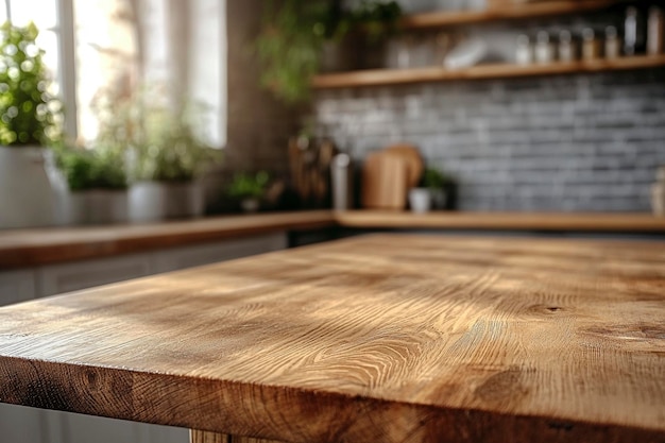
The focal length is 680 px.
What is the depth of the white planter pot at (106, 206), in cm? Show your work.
Opposite edges: (84, 206), (127, 206)
Actual span ≈ 18.0 cm
Span in the image = 127 - 84 = 43 px
Depth = focal length × actual span / span in the image = 680 × 18.0 / 43 = 284.7 cm
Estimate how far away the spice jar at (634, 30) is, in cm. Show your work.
Opposite edges: (634, 6), (634, 54)
Actual span ≈ 25.1 cm
Span in the image = 54 - 6 = 48 px
Depth = focal length × actual span / span in the image = 680 × 25.1 / 48 = 355.6 cm
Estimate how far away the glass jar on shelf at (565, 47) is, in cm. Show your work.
Opposite edges: (567, 29), (567, 61)
Actual span ≈ 17.2 cm
Span in the image = 61 - 29 = 32 px
Depth = focal length × actual span / span in the image = 680 × 17.2 / 32 = 365.5 cm
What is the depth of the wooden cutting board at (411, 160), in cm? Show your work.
Opposite edges: (390, 145), (416, 186)
Actual span ≈ 29.0 cm
Span in the image = √((416 - 390)² + (186 - 145)²) = 49 px
Depth = focal length × actual span / span in the image = 680 × 29.0 / 49 = 402.4 cm
